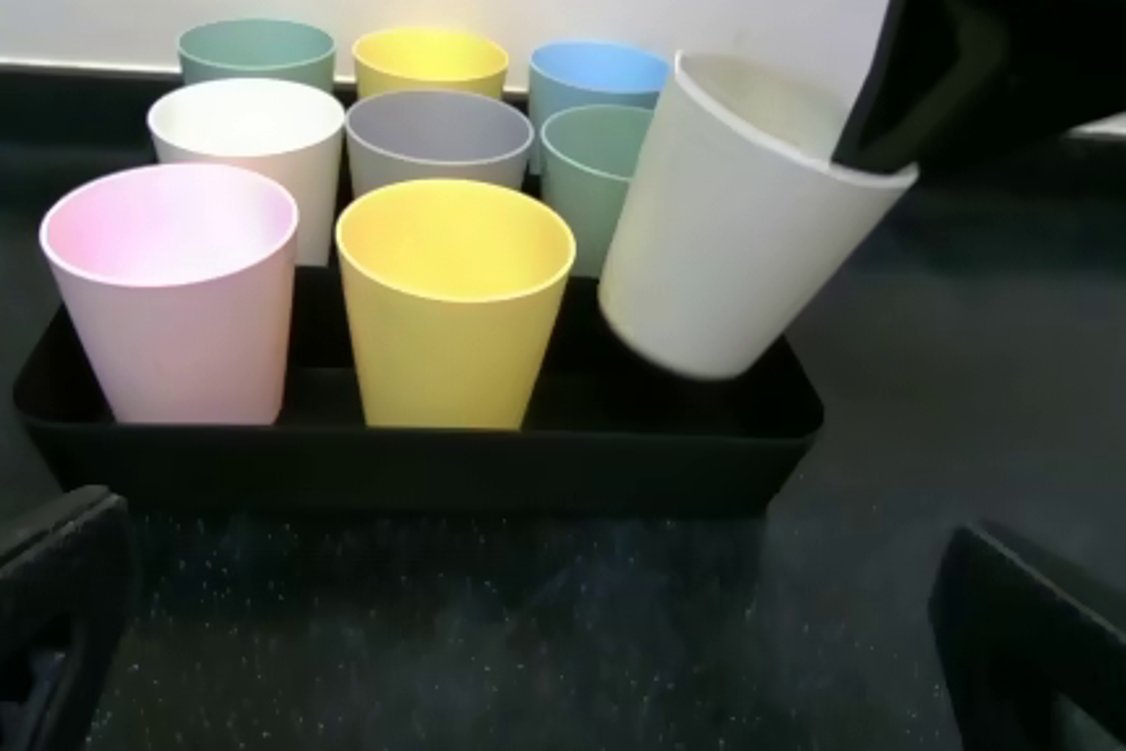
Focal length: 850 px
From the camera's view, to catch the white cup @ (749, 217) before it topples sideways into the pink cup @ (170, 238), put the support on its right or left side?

left

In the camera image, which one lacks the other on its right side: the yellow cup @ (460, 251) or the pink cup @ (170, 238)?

the yellow cup

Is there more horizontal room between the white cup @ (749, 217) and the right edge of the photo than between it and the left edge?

no

